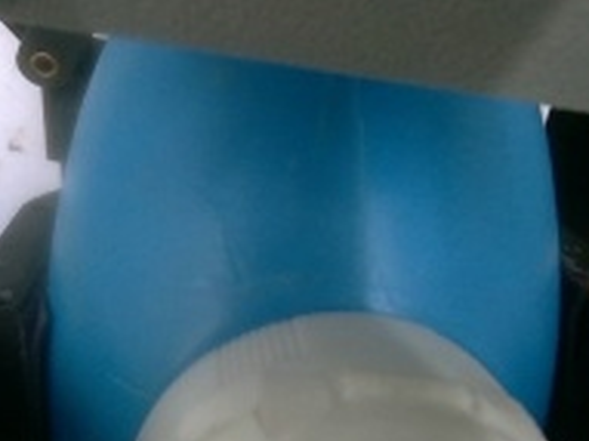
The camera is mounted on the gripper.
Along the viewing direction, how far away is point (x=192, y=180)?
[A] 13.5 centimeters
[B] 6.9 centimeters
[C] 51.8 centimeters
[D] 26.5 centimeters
[B] 6.9 centimeters

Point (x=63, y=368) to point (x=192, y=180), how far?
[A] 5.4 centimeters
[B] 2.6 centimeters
[B] 2.6 centimeters

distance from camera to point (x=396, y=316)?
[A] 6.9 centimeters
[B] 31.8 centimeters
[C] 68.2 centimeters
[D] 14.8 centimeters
[A] 6.9 centimeters

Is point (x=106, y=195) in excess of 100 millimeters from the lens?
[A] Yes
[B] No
[B] No

